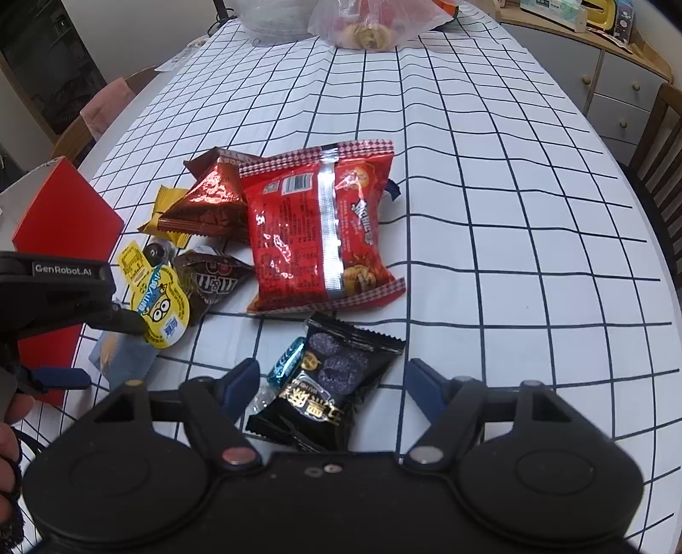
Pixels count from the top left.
Question: How far back from the lens is the spot at (103, 299)? A rough figure will do. Say it as you would aloud.
Answer: one hundred thirty-four millimetres

Question: How much extra depth does the spot at (176, 96) have over the spot at (345, 33)? A rough figure will do. Say it as you would aloud.
Answer: sixty-four millimetres

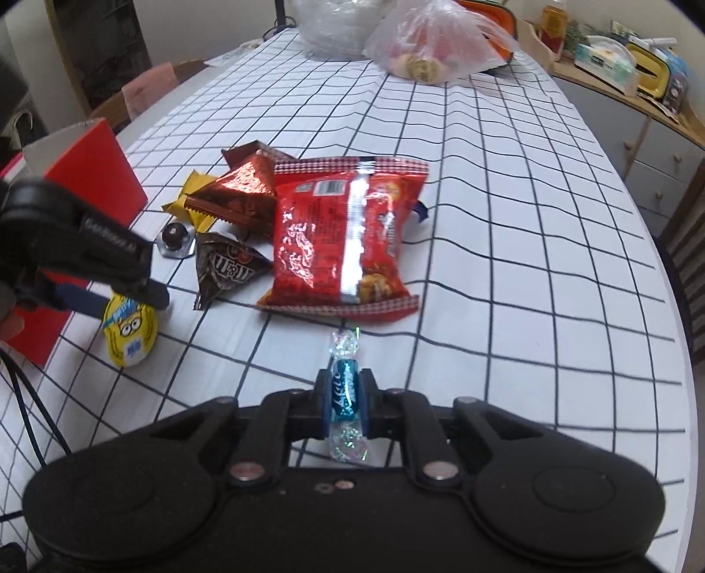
Question: How far back from the lens is the spot at (227, 240)? A rough figure will do. Say it as you would aloud.
Answer: two hundred millimetres

Question: How much extra depth does the spot at (533, 248) have over the spot at (155, 370)? A rough figure will do. Say it as you would aloud.
Answer: thirty-four millimetres

